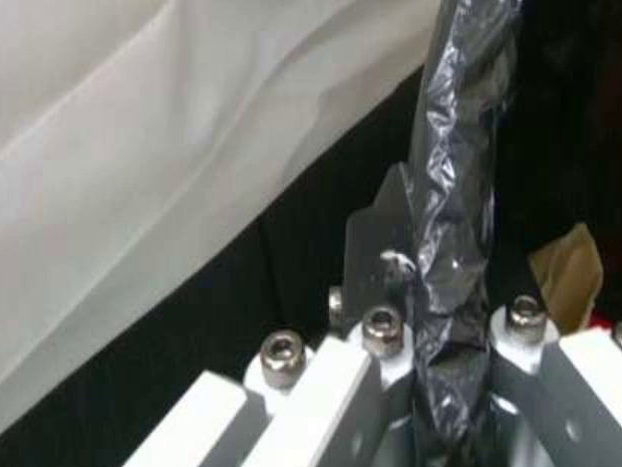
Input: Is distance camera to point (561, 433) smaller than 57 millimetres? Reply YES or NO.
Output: NO.
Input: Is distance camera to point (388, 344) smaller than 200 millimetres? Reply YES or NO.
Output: YES.
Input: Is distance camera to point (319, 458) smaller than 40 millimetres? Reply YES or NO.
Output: NO.
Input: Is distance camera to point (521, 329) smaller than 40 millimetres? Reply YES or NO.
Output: NO.
